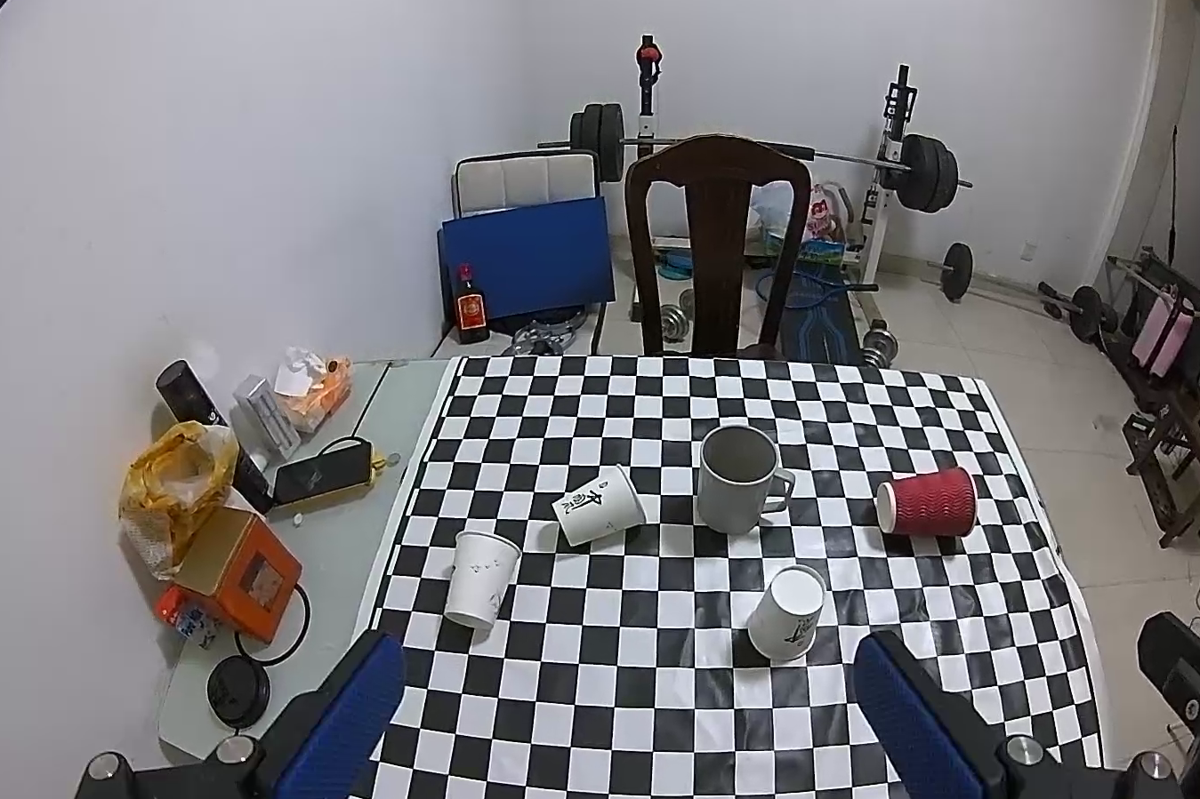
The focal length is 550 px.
[request] To bring the red ribbed paper cup at (927, 500) into the middle of the view after focusing on the white paper cup at (479, 579), should I tell the operator to pan left or right?
[reply] right
[request] Sweeping the red ribbed paper cup at (927, 500) away from the white paper cup at (479, 579) means moving it which way in the image, left or right?
[reply] right
